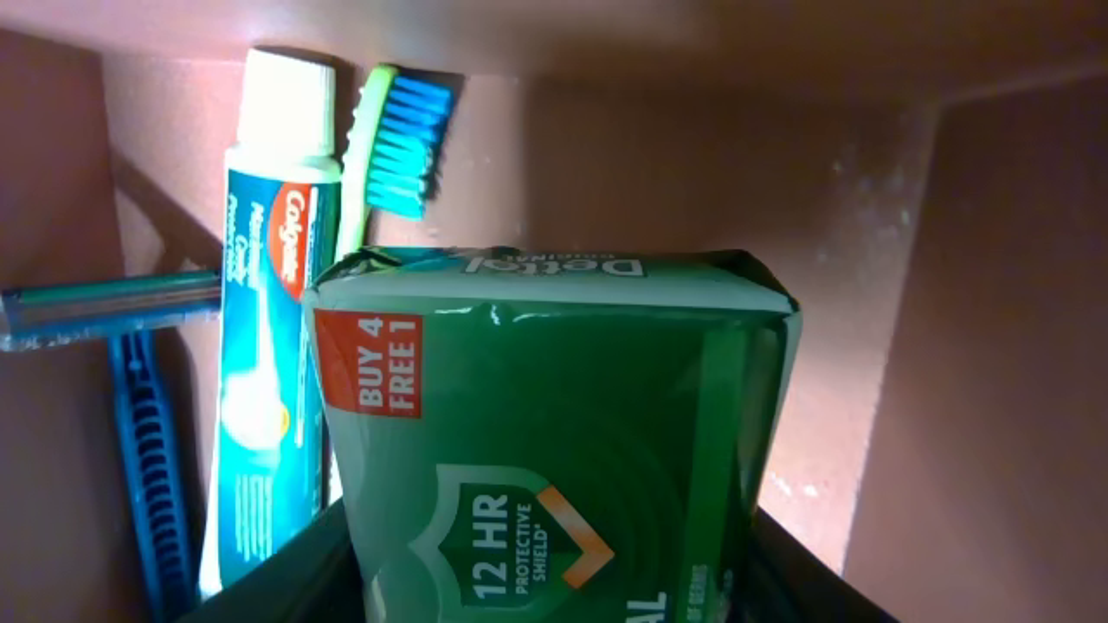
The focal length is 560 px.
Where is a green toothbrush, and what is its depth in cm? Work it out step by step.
Position in the image: (390, 141)
Edge pixels: (345, 154), (437, 178)
Span in pixels = √((437 − 345)² + (178 − 154)²) = 95 px
Physical span ≈ 2.0 cm
Depth = focal length × physical span ÷ span in pixels = 560 × 2.0 ÷ 95 = 11.8 cm
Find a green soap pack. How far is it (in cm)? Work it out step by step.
Position in the image: (554, 452)
Edge pixels: (329, 435), (773, 435)
Span in pixels = 773 − 329 = 444 px
Physical span ≈ 4.9 cm
Depth = focal length × physical span ÷ span in pixels = 560 × 4.9 ÷ 444 = 6.2 cm
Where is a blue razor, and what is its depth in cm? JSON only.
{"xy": [149, 452], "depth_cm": 13.6}
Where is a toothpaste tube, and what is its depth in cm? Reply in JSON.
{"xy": [260, 346], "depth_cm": 12.0}
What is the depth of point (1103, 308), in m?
0.080
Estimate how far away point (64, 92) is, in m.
0.118
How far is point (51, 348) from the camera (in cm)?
11.8
